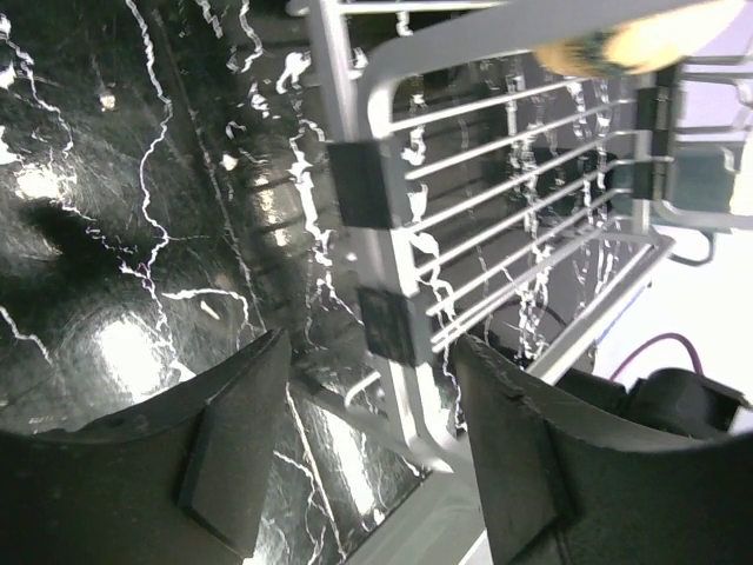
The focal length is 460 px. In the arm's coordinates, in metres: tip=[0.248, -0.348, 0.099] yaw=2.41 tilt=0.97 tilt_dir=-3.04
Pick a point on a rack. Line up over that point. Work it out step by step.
Rack: at (385, 228)
Going straight down, the gripper lands at: (238, 297)
Error right in the picture ≈ 0.013 m
Error up in the picture ≈ 0.037 m
Picture right, in the arm's axes = (cos(yaw), sin(yaw)) = (cos(2.41), sin(2.41)) = (-0.744, 0.668)
Picture up, in the arm's axes = (-sin(yaw), cos(yaw)) = (-0.668, -0.744)
Move = error right · picture right + error up · picture up = 0.013 · (-0.744, 0.668) + 0.037 · (-0.668, -0.744) = (-0.034, -0.019) m
Goal = tip + move = (0.248, -0.348) + (-0.034, -0.019) = (0.214, -0.367) m
Length of the move = √((-0.034)² + (-0.019)²) = 0.039 m
Lined up before the move (within 0.02 m)? 0.039 ≥ 0.02, so no
